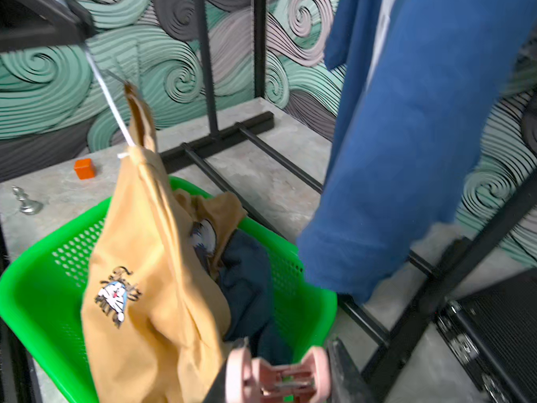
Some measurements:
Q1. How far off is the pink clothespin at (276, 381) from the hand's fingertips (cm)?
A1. 1.5

